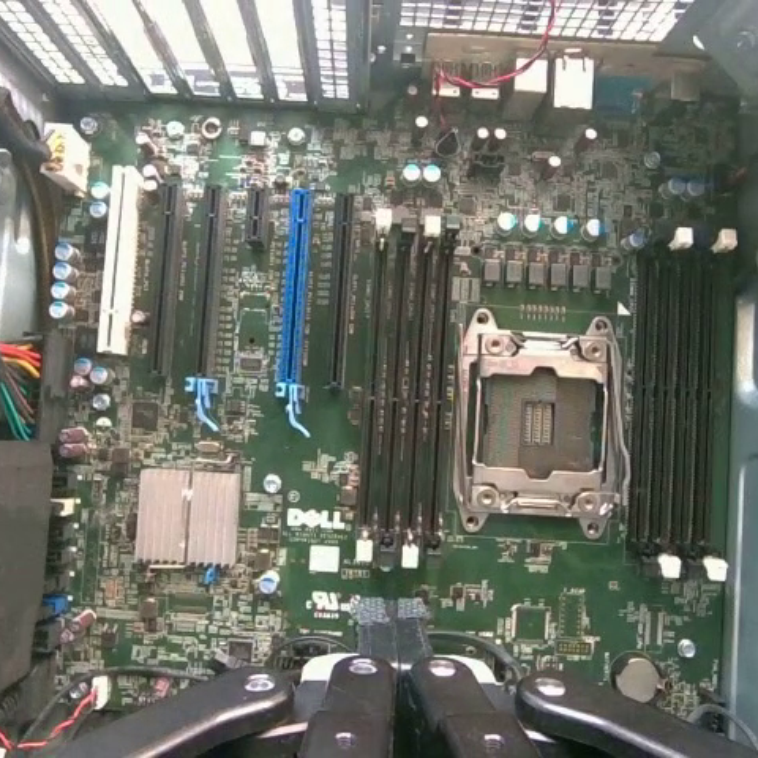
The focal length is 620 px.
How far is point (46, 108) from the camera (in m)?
0.290
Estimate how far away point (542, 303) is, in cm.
29.3
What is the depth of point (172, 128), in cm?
29.7
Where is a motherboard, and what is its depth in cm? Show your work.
Location: (401, 348)
Endpoints: (71, 385), (727, 405)
Size in the image = √((727 − 71)² + (405 − 385)²) = 656 px
True size ≈ 30.3 cm
Distance = focal length × true size / size in the image = 620 × 30.3 / 656 = 28.6 cm
